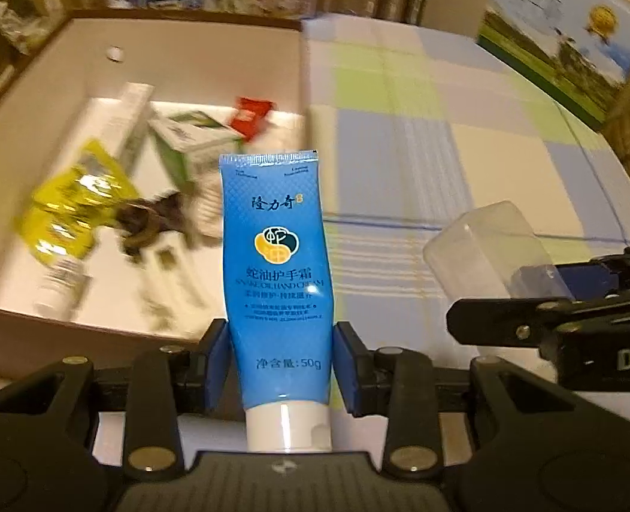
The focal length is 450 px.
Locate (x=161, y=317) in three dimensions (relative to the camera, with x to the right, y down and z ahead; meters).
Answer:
(-0.105, 0.044, 0.294)

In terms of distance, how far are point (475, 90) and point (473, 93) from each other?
0.011 m

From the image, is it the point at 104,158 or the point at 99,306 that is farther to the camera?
the point at 104,158

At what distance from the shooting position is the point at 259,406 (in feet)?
0.453

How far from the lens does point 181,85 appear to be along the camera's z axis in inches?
17.12

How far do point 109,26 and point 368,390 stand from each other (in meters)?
0.432

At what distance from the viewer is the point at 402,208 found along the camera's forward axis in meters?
0.415

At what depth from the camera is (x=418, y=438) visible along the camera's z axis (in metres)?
0.068

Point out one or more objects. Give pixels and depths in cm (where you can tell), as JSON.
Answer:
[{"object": "yellow packet", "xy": [73, 208], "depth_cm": 31.8}, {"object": "white tube", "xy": [127, 118], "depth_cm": 37.2}, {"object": "red packet", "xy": [252, 115], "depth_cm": 42.1}, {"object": "blue hand cream tube", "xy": [275, 250], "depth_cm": 16.1}, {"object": "clear box", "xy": [485, 250]}, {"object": "checked tablecloth", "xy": [445, 141], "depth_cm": 49.1}]

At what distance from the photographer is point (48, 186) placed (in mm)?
326

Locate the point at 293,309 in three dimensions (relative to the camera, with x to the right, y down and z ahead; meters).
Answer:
(-0.007, 0.018, 0.151)

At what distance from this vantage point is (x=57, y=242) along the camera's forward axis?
12.23 inches

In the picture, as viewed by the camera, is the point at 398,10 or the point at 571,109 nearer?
the point at 571,109

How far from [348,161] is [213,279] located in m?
0.192

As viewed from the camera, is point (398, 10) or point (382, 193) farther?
point (398, 10)

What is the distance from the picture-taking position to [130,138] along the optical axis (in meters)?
0.371

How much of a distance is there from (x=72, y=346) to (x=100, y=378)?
122 millimetres

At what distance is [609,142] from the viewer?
0.785m
